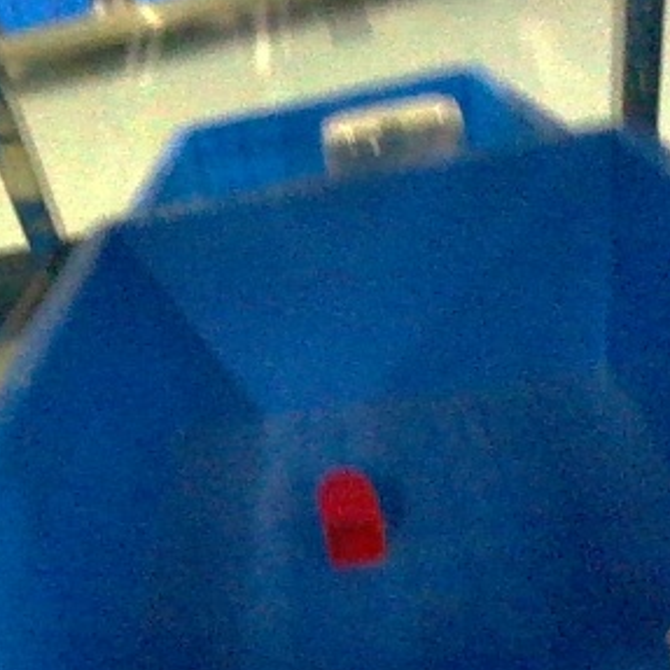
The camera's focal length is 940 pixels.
Does this frame include the red block? Yes
